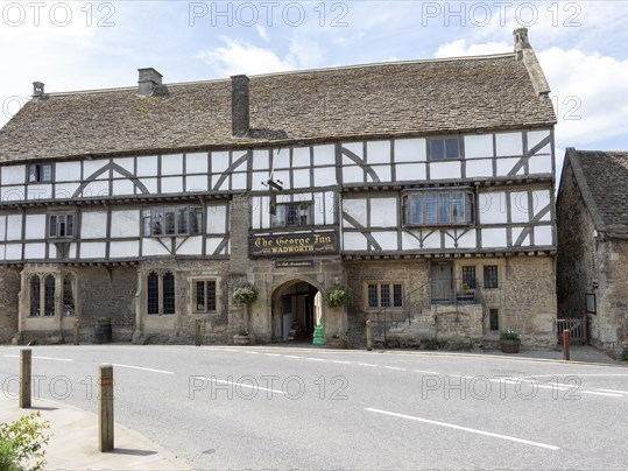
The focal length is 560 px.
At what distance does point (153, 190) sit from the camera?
981 inches

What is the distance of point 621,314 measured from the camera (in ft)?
70.9

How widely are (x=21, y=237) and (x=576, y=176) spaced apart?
25308 millimetres

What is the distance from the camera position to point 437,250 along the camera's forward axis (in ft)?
73.9

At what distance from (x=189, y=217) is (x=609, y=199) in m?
17.7

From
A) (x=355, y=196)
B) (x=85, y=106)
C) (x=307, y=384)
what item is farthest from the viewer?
(x=85, y=106)

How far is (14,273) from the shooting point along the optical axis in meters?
27.2

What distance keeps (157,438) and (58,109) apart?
81.6 feet

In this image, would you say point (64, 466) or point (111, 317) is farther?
point (111, 317)

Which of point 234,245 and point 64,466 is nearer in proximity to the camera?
point 64,466

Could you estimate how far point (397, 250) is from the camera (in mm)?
22821

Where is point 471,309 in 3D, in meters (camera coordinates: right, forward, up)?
(6.11, 22.02, -2.87)

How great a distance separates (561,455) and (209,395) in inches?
284

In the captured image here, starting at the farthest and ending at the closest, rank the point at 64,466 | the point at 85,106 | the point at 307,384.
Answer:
the point at 85,106
the point at 307,384
the point at 64,466

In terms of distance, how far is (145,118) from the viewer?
89.6ft

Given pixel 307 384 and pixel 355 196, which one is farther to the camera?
pixel 355 196

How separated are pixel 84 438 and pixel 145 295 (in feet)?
54.4

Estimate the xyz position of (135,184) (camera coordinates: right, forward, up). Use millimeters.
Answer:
(-8010, 25159, 2277)

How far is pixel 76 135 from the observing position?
2711cm

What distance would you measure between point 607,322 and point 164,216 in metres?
18.6

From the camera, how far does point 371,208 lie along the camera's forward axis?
2329cm

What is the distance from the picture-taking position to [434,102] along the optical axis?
24.3 meters

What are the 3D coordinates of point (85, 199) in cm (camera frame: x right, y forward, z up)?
(-1038, 2541, 162)
